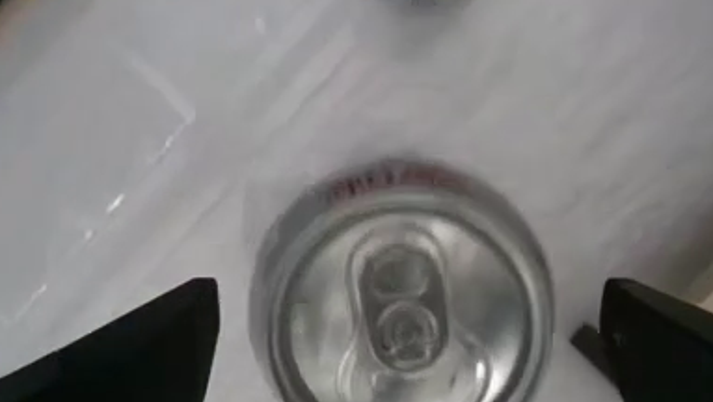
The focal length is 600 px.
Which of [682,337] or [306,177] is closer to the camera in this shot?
[682,337]

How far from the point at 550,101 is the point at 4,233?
22.0 cm

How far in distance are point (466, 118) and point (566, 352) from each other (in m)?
0.101

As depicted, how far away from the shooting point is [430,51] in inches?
9.11

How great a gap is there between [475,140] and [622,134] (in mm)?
57

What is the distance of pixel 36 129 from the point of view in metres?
0.233

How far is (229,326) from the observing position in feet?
0.786

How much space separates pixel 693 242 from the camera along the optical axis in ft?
0.775

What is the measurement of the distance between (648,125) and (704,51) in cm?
3.5

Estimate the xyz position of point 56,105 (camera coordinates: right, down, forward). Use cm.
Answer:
(-11.7, -3.7, 23.2)

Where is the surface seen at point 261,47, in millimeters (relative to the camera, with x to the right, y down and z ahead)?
(-36, -59, 231)

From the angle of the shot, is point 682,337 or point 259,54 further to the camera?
point 259,54

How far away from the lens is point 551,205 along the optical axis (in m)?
0.236

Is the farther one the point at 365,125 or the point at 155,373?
the point at 365,125

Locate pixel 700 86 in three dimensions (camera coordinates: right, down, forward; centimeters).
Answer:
(13.3, -4.4, 23.2)

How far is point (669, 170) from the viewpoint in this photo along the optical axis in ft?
0.769

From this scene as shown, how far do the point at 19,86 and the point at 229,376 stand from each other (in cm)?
14.1

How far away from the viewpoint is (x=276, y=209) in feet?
0.773

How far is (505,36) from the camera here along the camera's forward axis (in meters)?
0.231

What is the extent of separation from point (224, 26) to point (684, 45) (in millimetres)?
177

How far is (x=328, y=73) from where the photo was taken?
0.232 metres
